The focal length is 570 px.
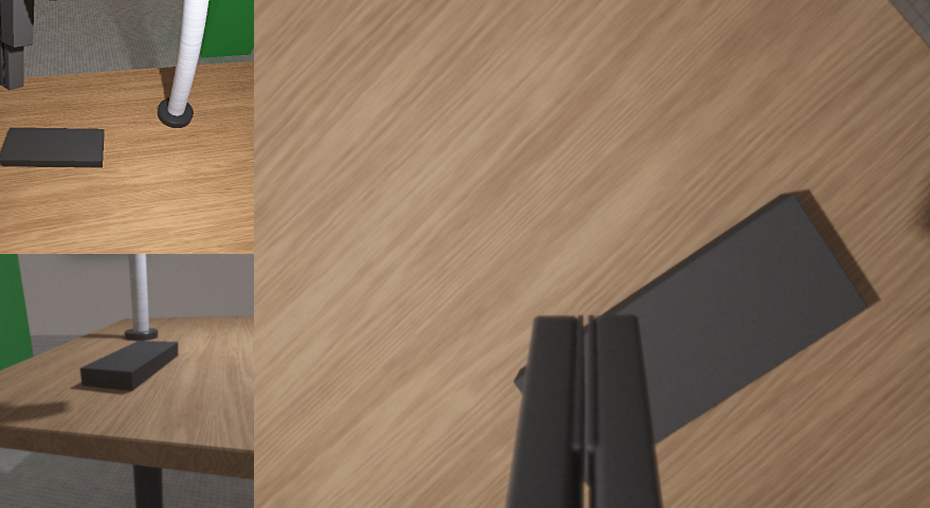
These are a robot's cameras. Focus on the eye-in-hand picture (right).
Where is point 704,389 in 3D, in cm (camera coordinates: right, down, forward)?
(7.2, 8.7, 36.7)

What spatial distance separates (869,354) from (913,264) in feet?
0.220

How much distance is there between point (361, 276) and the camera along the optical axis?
39.6 centimetres

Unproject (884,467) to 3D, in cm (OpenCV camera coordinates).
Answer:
(20.3, 14.8, 39.7)

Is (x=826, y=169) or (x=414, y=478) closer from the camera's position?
(x=826, y=169)

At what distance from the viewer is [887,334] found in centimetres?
38.7

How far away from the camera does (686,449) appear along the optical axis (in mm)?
401

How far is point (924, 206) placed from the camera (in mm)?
378

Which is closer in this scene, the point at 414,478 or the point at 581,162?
the point at 581,162

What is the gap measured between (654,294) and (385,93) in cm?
22.2

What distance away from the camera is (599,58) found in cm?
37.5

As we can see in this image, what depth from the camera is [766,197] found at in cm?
38.1

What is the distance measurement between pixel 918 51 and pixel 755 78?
0.343ft

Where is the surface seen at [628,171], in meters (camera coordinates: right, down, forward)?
(0.024, -0.055, 0.382)

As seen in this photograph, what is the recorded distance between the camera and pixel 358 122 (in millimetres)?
385

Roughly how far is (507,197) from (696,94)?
14.3cm

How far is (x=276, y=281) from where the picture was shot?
15.68 inches

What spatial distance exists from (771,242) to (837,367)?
107mm

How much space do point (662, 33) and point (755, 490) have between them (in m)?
0.319

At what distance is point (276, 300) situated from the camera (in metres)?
0.400
